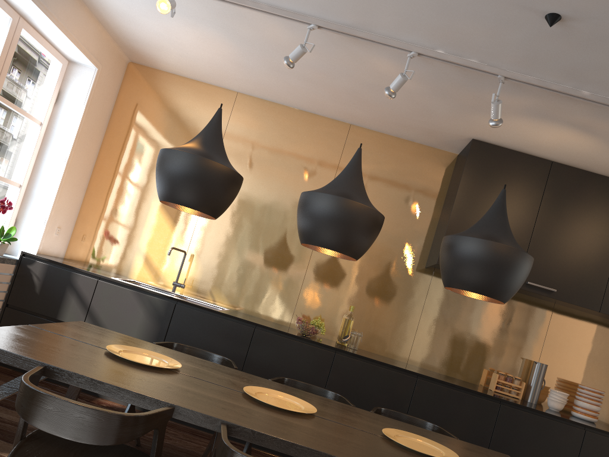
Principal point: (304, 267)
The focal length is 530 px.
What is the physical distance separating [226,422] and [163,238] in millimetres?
3140

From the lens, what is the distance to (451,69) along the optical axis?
326 cm

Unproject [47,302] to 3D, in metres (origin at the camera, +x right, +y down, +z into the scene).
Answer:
(-1.96, 0.26, 4.01)

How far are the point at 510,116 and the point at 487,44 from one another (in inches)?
35.0

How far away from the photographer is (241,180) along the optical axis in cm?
249

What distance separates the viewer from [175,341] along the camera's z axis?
3955 millimetres

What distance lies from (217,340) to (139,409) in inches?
31.3

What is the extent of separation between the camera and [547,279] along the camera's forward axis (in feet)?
13.5

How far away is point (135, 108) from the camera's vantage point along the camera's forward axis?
4820 mm

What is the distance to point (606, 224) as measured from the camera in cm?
412

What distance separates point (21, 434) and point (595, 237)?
4060 mm

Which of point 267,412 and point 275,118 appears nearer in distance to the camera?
point 267,412

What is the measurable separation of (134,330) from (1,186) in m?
48.3

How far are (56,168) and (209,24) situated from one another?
1.77 meters

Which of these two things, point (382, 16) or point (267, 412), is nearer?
point (267, 412)

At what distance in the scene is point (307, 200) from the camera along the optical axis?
92.4 inches

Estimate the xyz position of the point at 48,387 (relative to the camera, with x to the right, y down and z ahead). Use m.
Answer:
(-1.88, 0.87, 3.87)

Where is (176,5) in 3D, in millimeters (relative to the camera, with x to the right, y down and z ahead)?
(-851, -1750, 3509)

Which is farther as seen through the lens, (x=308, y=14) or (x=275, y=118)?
(x=275, y=118)

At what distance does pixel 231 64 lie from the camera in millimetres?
4216

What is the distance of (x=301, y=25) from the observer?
10.8 feet

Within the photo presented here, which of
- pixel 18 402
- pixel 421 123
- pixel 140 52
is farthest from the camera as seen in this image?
pixel 140 52

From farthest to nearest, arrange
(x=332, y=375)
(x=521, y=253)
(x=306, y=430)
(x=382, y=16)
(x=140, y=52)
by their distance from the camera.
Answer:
(x=140, y=52) > (x=332, y=375) > (x=382, y=16) > (x=521, y=253) > (x=306, y=430)
